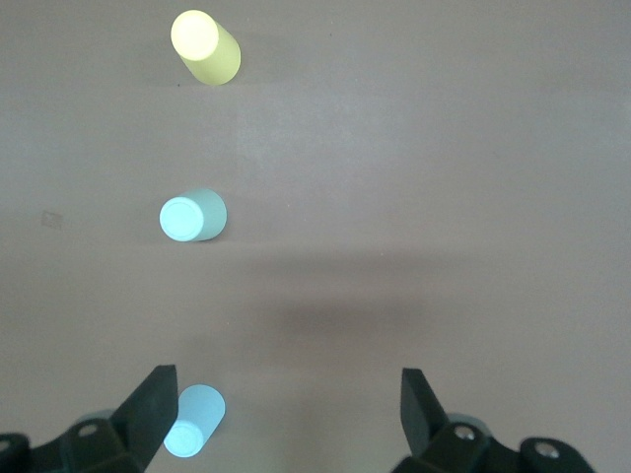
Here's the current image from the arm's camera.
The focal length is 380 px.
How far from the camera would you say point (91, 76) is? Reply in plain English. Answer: From where the picture was taken, point (91, 76) is about 53.5 centimetres away.
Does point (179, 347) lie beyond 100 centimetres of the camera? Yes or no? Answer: no
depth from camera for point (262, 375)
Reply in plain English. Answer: Seen from the camera, point (262, 375) lies at a depth of 59.5 centimetres.
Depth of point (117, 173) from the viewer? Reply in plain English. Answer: The range from the camera to point (117, 173) is 55.5 centimetres.
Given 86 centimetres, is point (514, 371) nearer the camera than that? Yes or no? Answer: yes
